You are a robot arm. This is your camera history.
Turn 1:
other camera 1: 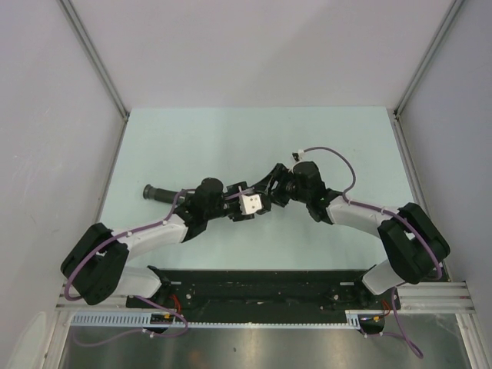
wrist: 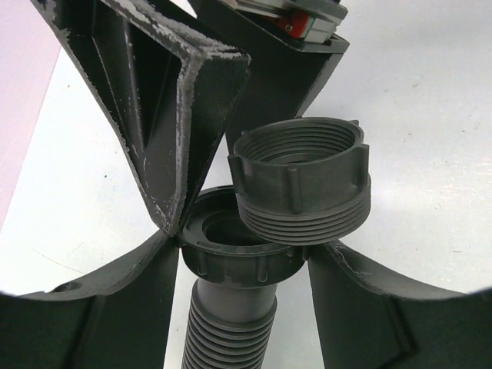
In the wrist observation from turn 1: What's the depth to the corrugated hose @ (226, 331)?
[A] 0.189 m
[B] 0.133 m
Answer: B
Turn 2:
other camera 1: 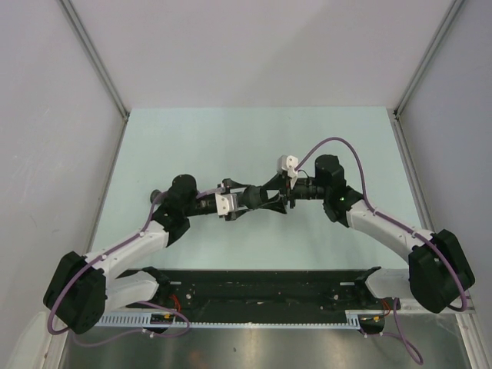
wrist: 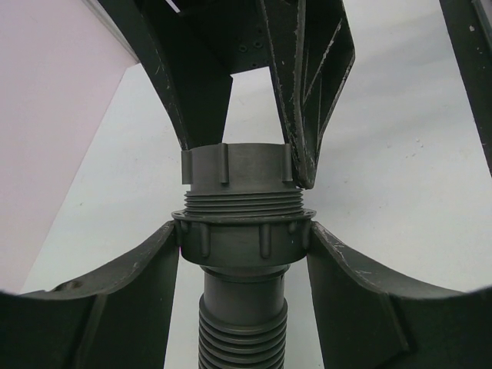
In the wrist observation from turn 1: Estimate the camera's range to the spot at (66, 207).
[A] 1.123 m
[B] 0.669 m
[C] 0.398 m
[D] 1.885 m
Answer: C
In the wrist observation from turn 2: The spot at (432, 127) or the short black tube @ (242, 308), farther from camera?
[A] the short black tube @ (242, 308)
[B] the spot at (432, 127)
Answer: B
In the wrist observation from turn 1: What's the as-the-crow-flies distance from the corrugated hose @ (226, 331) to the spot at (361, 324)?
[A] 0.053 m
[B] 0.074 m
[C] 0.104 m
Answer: B
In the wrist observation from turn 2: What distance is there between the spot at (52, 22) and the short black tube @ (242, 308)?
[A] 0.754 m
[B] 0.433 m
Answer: A
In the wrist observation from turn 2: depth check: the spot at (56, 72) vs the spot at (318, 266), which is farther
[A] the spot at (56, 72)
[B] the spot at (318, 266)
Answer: A
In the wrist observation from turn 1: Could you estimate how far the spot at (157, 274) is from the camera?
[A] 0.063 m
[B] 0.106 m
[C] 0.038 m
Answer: B
